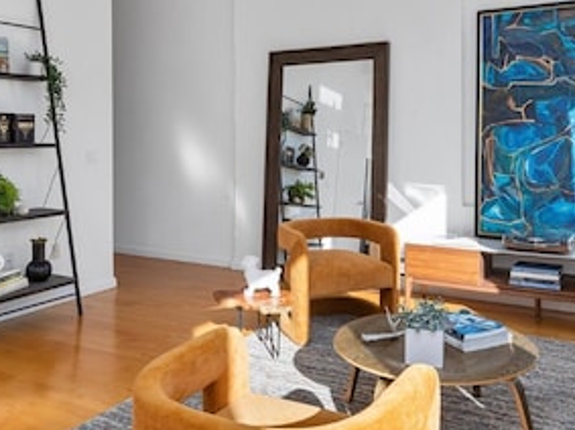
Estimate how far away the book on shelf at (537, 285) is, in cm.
399.0
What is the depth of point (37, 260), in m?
4.184
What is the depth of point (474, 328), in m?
2.494
